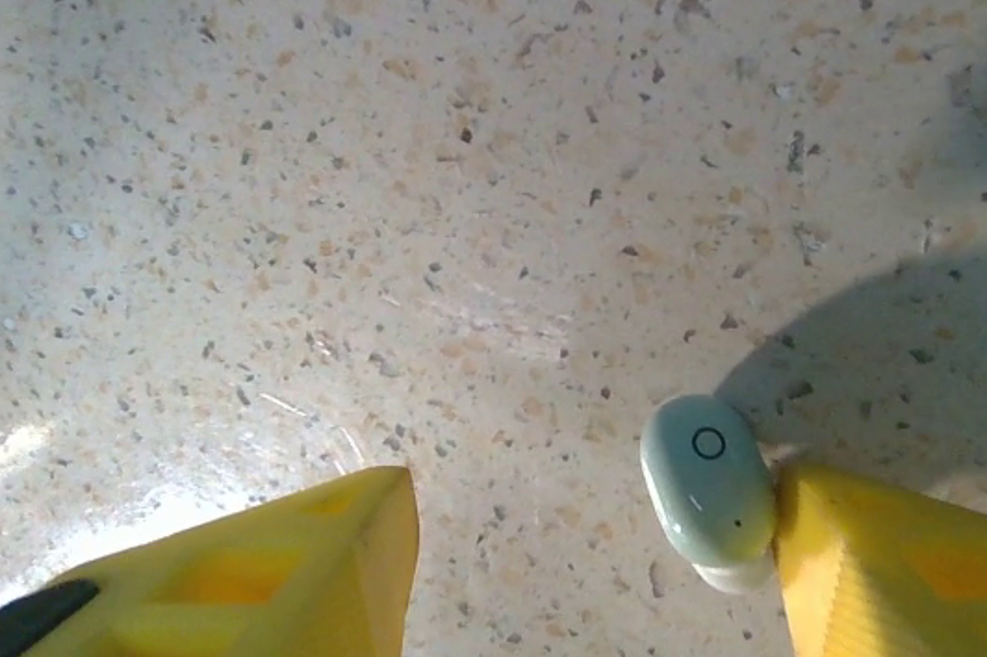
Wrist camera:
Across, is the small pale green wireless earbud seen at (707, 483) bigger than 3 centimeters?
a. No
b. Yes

a.

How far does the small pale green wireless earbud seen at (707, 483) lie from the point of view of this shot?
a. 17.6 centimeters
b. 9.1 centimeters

b.

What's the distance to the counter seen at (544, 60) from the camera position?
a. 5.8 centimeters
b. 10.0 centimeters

b.

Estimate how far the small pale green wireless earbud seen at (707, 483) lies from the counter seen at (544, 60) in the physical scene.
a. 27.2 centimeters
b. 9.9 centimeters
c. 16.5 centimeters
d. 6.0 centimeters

d.

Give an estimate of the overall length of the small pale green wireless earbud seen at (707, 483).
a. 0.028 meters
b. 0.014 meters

a.

